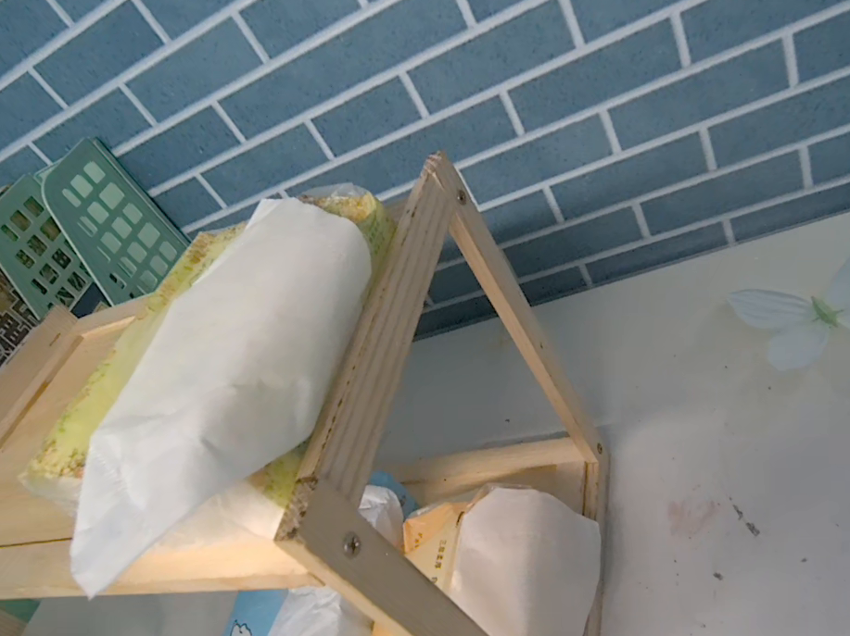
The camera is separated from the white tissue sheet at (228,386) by 0.174 metres.
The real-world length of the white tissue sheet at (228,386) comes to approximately 0.128 metres.
